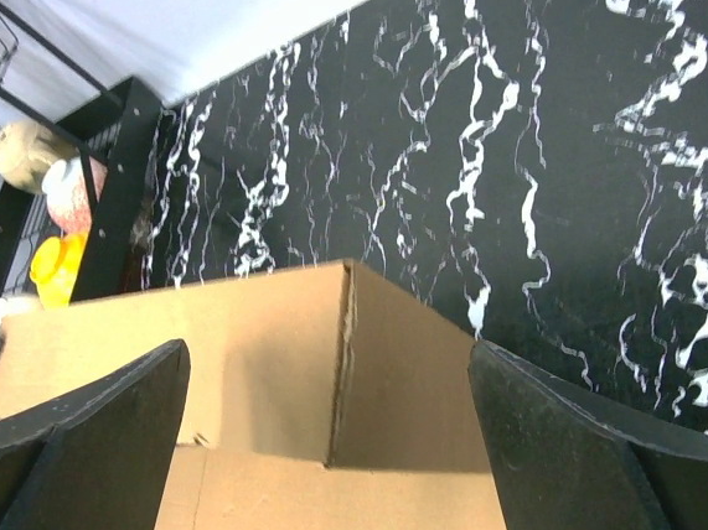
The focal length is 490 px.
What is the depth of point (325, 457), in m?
0.13
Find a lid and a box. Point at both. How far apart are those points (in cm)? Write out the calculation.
Lid: at (48, 255), depth ≈ 54.5 cm
Box: at (326, 375), depth ≈ 13.8 cm
Difference across the image ≈ 32.6 cm
Depth difference = 54.5 - 13.8 = 40.7 cm
Straight-line distance = √(difference across the image² + depth difference²) = √(32.6² + 40.7²) = 52.1 cm
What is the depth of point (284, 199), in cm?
45.6
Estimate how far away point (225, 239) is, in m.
0.49
